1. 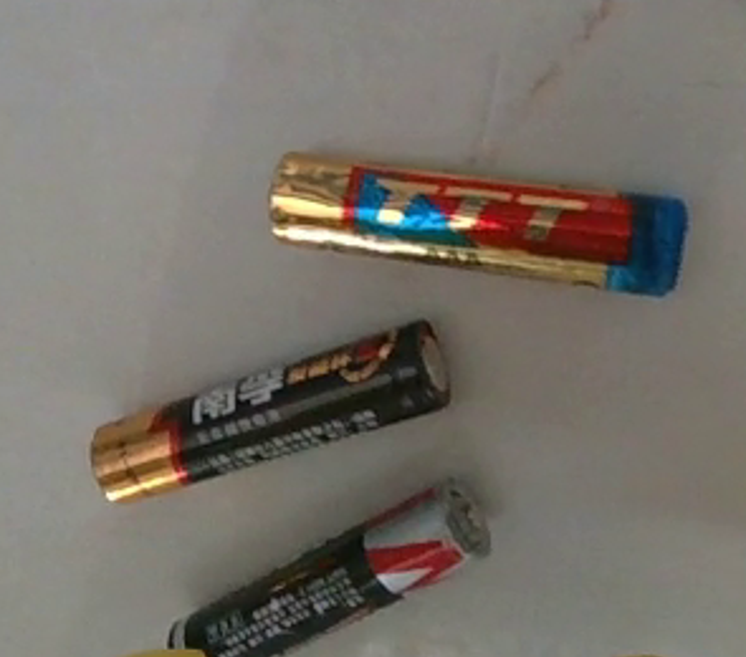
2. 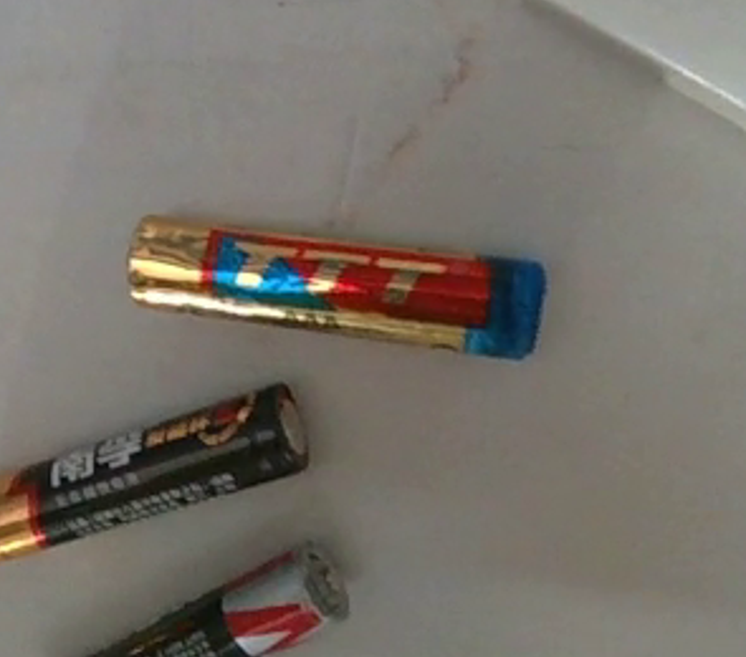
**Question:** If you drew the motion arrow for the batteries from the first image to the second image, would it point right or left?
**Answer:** Left

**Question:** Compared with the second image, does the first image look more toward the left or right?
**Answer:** Left

